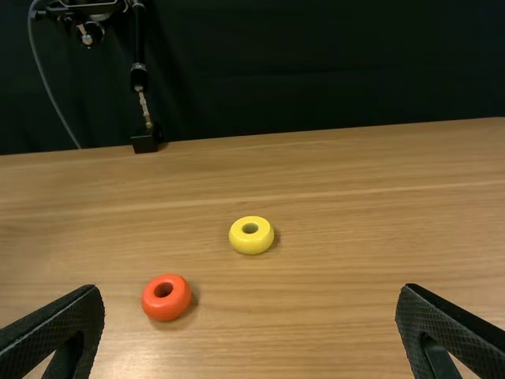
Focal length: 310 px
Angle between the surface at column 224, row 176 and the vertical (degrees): 90
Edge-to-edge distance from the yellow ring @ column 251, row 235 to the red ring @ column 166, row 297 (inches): 2.6
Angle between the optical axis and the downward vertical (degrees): 58
